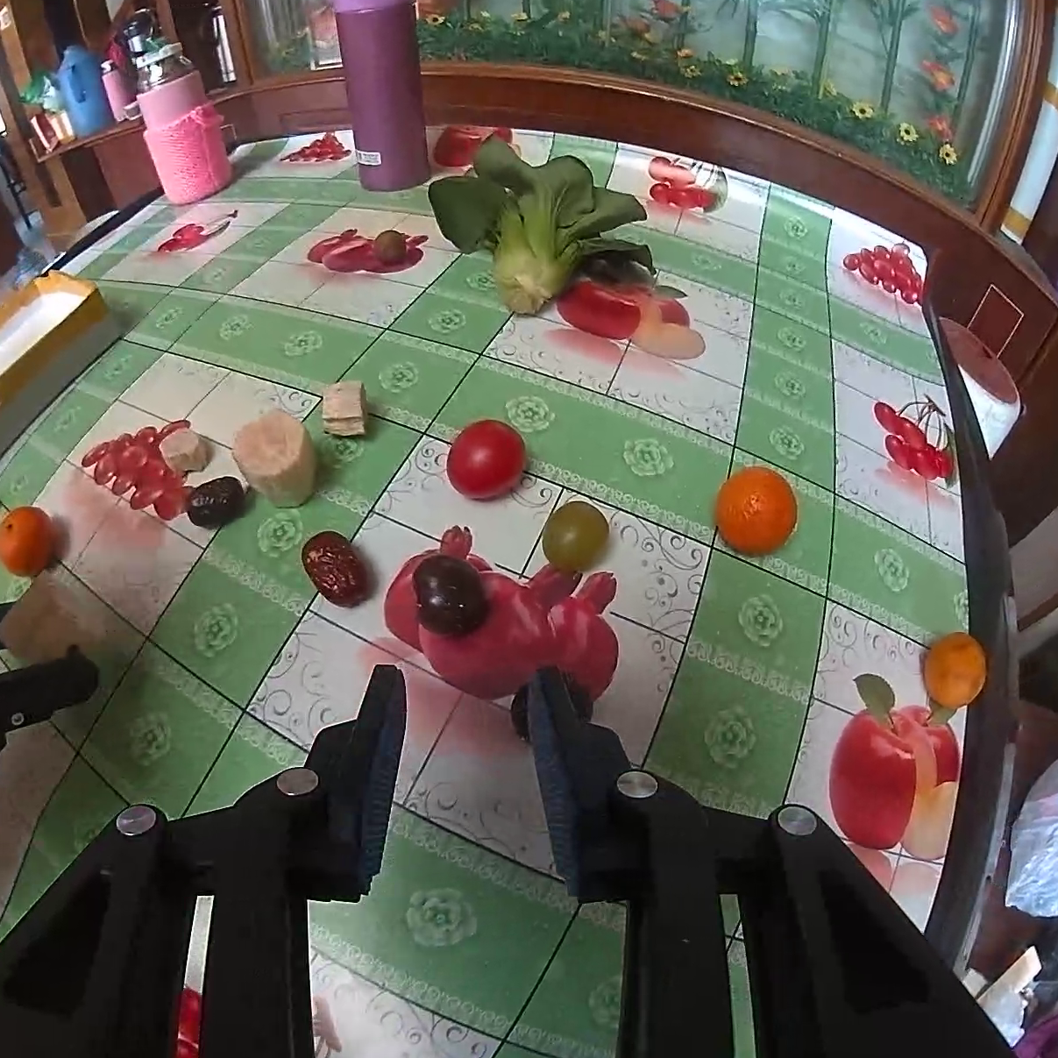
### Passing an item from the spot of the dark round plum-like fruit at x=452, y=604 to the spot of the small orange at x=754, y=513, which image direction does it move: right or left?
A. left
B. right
B. right

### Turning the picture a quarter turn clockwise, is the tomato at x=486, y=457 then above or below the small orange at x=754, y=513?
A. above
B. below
A. above

